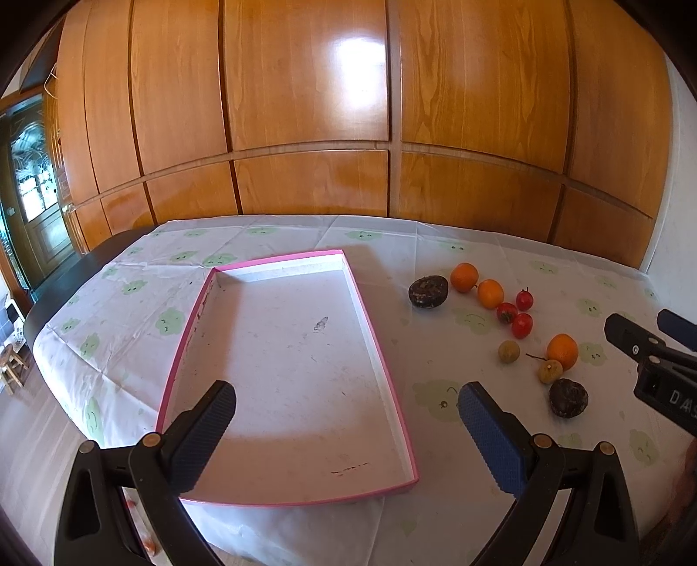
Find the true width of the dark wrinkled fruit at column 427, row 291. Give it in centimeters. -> 4.8 centimeters
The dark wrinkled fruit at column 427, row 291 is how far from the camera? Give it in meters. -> 0.303 meters
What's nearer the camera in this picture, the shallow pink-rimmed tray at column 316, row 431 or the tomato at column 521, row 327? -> the shallow pink-rimmed tray
